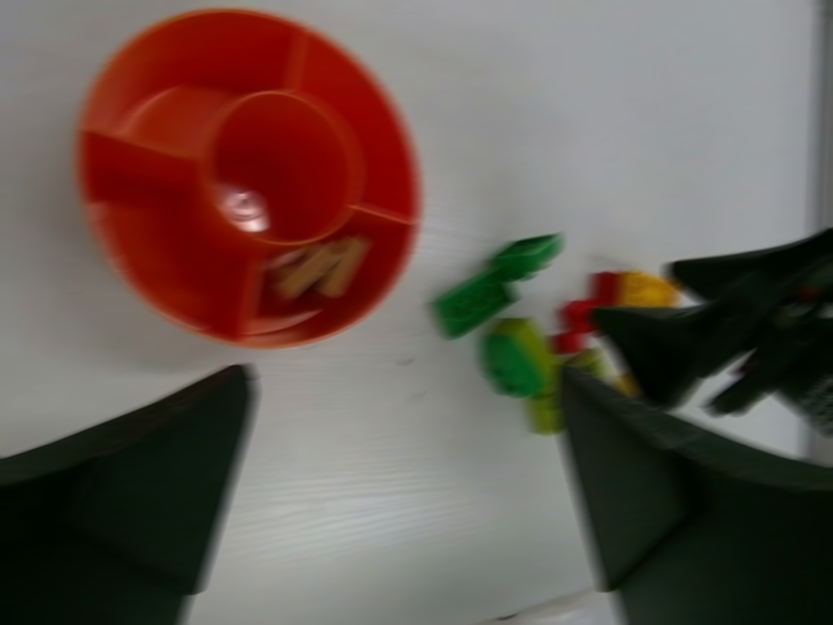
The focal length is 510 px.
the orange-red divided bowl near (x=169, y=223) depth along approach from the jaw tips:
5 in
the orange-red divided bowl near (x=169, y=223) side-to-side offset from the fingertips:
left: 5 in
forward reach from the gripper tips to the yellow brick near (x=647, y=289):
8 in
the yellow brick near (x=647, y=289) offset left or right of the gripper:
right: 8 in
